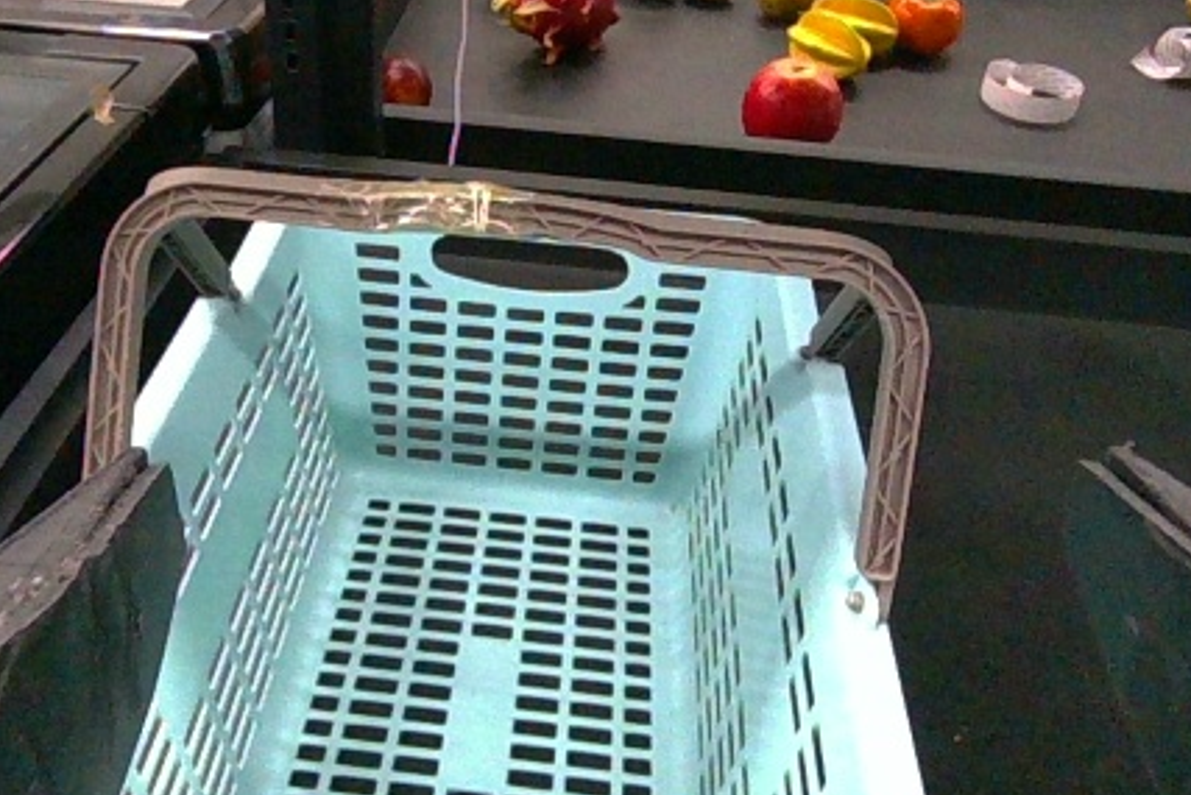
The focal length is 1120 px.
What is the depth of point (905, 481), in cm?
37.9
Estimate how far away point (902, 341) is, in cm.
37.9
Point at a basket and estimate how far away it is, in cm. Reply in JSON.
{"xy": [531, 648], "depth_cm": 60.1}
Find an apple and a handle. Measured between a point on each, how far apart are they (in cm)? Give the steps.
Apple: pixel (793, 101), depth: about 108.3 cm
Handle: pixel (185, 199), depth: about 39.4 cm
Gap across the image: about 41.5 cm
Depth gap = 108.3 - 39.4 = 68.9 cm
Distance = sqrt(gap across the image^2 + depth gap^2) = sqrt(41.5^2 + 68.9^2) = 80.4 cm
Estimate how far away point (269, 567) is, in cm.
56.2
